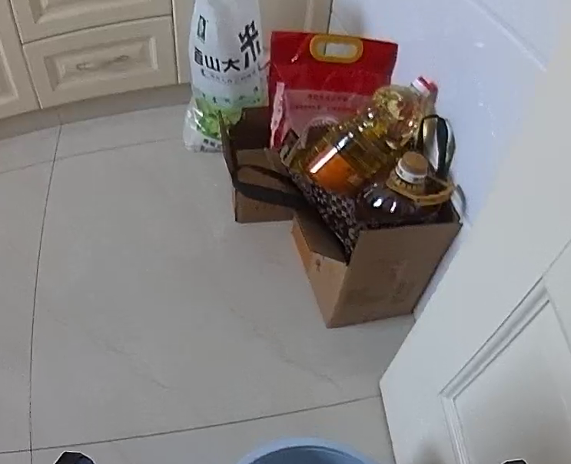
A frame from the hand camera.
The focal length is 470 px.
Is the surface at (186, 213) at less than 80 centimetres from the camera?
no
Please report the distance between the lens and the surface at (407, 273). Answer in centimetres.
It's 82.7 centimetres away.
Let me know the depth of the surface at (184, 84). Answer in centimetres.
About 131.5 centimetres.
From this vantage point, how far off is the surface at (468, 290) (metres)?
It's about 0.511 metres away.
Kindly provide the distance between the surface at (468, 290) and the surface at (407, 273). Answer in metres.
The distance is about 0.316 metres.
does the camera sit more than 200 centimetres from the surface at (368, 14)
no
